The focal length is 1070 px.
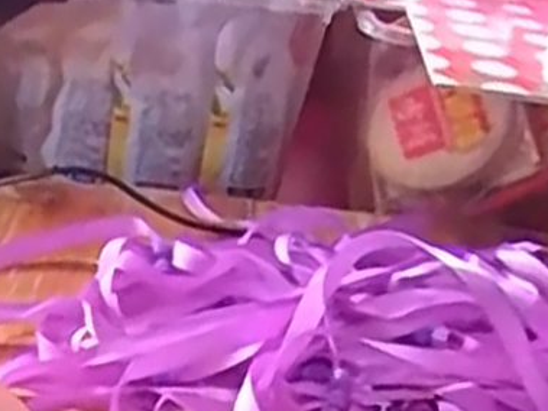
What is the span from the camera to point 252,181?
0.663 meters

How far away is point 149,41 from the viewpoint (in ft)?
2.026

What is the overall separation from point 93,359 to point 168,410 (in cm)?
3.7

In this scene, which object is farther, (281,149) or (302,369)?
(281,149)

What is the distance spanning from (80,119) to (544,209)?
26.9 centimetres

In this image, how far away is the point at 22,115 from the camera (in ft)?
2.097

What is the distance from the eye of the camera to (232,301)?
43.2 centimetres

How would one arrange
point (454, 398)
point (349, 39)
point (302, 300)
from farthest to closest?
point (349, 39)
point (302, 300)
point (454, 398)

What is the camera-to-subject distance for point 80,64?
2.008 ft

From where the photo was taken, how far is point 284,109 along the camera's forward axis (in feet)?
2.174

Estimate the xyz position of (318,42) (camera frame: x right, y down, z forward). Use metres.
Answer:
(0.025, -0.091, 0.617)

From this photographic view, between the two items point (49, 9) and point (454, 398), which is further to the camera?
point (49, 9)

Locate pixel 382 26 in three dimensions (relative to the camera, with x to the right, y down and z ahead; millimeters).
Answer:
(53, -88, 548)

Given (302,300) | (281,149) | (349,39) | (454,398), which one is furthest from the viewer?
(281,149)

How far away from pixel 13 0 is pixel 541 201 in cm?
31.7

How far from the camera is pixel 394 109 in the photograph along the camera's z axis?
62.0 cm

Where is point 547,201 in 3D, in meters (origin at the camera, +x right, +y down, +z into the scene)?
(0.152, -0.001, 0.617)

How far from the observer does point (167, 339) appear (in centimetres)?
40.2

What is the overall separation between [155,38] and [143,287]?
21.2cm

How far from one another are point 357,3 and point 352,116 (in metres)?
0.076

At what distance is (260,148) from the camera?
647 millimetres

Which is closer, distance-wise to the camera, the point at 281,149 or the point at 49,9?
the point at 49,9

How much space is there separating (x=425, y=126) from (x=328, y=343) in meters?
0.239
